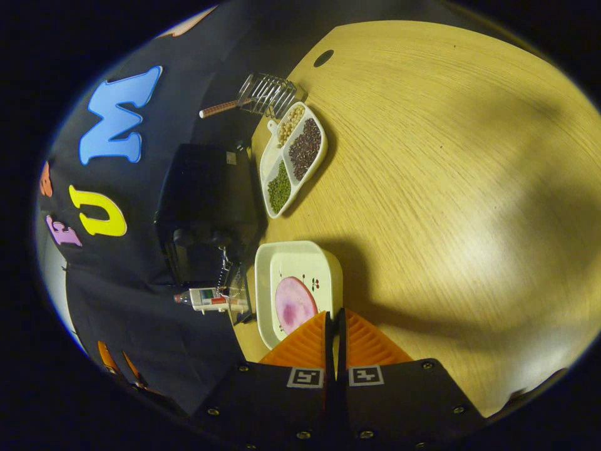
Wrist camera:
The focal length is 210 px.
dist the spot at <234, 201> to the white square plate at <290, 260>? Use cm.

17.8 centimeters

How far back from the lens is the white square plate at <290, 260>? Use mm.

214 millimeters

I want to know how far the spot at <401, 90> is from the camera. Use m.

0.115 meters

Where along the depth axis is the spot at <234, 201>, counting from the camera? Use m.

0.328 meters

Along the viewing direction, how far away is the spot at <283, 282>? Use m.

0.221 meters

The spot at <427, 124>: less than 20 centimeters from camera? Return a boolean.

true

